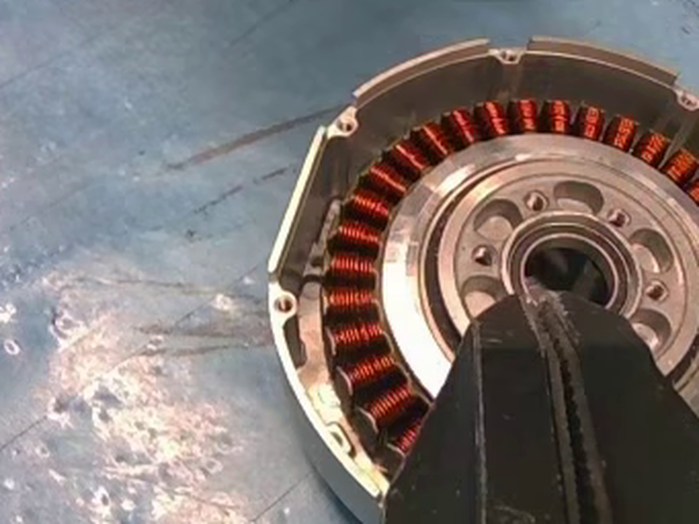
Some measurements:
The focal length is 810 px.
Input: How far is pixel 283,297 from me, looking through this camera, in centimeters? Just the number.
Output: 12.4
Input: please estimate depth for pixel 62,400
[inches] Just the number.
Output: 5.9
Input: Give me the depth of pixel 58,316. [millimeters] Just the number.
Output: 156
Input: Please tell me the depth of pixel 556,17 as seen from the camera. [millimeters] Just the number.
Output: 198
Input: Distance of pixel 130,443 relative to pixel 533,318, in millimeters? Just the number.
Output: 86
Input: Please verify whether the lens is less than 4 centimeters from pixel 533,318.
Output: no
